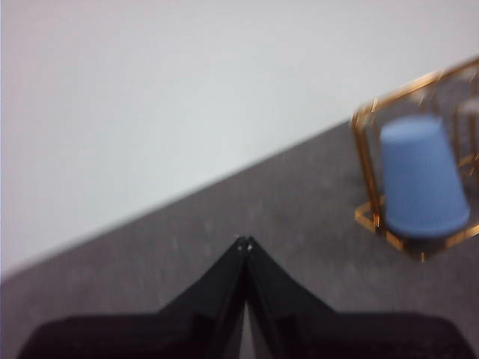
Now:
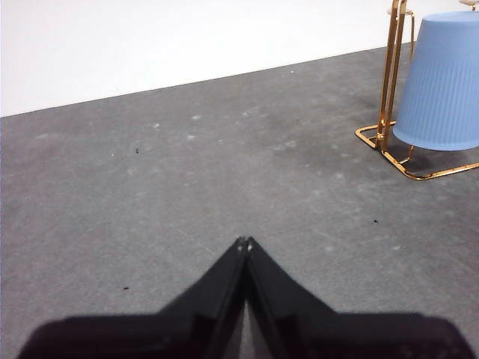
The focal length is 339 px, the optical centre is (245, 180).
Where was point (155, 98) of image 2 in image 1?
[168, 213]
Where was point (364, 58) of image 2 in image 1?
[344, 132]
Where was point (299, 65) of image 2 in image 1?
[288, 151]
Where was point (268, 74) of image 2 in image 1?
[263, 166]
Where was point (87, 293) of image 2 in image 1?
out of view
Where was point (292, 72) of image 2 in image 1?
[283, 159]
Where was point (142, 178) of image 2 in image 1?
hidden
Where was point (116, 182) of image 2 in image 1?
hidden
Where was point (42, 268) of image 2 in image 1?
out of view
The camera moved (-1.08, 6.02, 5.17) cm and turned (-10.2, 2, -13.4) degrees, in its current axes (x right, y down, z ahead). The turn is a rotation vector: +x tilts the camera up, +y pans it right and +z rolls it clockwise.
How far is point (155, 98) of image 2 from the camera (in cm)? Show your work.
Match in image 1: (168, 213)
Lens distortion: small
With the camera's turn undone = (168, 213) rotated by (10.2, -2, 13.4) degrees = (157, 133)
Disparity in y = 133 − 98 = 35 px
Pixels from centre = 133 − 180 = -47 px
Depth = (focal length × move down − pixels from centre × move ahead) ÷ disparity = (339 × 6.02 − (-47) × 5.17) ÷ 35 = (2040.78 − (-242.99)) ÷ 35 = 2283.77 ÷ 35 = 65.3 cm
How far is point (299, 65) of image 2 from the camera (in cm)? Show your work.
Match in image 1: (288, 151)
Lens distortion: small
With the camera's turn undone = (288, 151) rotated by (10.2, -2, 13.4) degrees = (290, 99)
Disparity in y = 99 − 65 = 34 px
Pixels from centre = 99 − 180 = -81 px
Depth = (focal length × move down − pixels from centre × move ahead) ÷ disparity = (339 × 6.02 − (-81) × 5.17) ÷ 34 = (2040.78 − (-418.77)) ÷ 34 = 2459.55 ÷ 34 = 72.3 cm
